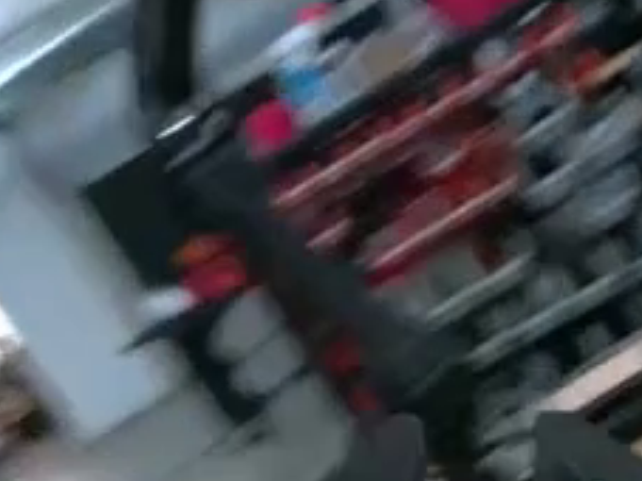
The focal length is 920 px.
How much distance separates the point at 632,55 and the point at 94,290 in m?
3.519

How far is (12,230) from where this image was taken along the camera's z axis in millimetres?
5107

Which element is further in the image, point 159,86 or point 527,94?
point 527,94

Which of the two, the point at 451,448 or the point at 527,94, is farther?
the point at 527,94

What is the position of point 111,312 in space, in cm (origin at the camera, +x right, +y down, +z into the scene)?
(-114.7, 40.7, 513.7)

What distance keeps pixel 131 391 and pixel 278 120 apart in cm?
308.4

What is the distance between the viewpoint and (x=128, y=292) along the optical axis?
5114 mm

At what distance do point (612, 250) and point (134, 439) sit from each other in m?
3.423

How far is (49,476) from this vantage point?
5.018 meters

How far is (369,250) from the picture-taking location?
2487mm

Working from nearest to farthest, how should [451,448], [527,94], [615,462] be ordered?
[615,462] → [451,448] → [527,94]

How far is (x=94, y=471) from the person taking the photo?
4965 mm

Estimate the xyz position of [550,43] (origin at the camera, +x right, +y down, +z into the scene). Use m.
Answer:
(0.580, -0.492, 2.296)

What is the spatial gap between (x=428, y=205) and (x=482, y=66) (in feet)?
1.243

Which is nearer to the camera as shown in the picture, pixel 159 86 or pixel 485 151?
pixel 159 86

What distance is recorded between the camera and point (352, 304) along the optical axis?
2.448 ft

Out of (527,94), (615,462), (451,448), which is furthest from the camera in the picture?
(527,94)

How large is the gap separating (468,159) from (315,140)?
1.316 feet

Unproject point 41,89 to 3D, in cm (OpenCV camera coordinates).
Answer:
(-148.4, -80.0, 504.6)

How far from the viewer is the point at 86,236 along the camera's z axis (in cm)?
510.0

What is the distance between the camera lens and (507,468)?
0.733m

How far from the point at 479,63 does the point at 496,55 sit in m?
0.047

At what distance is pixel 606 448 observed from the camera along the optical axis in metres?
0.089
